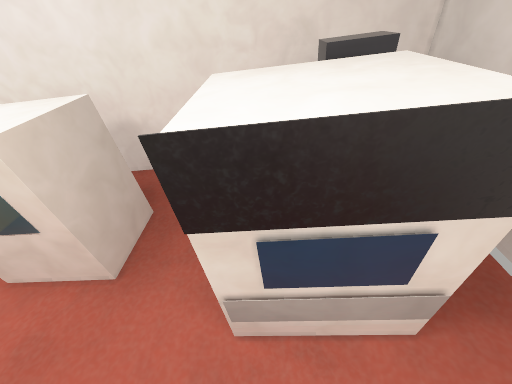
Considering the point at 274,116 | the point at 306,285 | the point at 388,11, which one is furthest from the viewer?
the point at 388,11

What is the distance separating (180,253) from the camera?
2427 mm

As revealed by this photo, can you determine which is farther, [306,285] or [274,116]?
[306,285]

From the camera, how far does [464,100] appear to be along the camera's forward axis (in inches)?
28.26

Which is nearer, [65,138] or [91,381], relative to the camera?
[91,381]

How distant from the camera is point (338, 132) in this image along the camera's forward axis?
0.635 metres

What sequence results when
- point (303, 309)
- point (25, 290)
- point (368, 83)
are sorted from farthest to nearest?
point (25, 290) → point (303, 309) → point (368, 83)

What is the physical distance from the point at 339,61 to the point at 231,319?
1846mm

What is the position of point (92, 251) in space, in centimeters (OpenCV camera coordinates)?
(-149.5, 54.4, 200.7)

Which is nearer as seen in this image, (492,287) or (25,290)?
(492,287)

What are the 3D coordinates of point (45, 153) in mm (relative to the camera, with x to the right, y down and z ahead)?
(-1586, -290, 1654)

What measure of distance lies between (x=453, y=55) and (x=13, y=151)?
4055mm

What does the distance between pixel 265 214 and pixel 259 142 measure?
30.4 cm

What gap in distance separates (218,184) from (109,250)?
2.064 meters

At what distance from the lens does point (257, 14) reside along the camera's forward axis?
8.440 ft

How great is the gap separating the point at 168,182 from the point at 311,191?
19.77 inches

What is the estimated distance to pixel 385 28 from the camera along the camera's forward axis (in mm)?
2619

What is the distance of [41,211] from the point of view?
1664mm

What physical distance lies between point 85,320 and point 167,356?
2.961 ft

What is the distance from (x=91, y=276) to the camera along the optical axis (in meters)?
2.239

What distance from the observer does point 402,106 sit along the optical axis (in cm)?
73.7

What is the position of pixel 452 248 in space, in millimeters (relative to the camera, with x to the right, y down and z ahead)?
(879, 253, 982)

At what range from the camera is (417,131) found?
626 mm
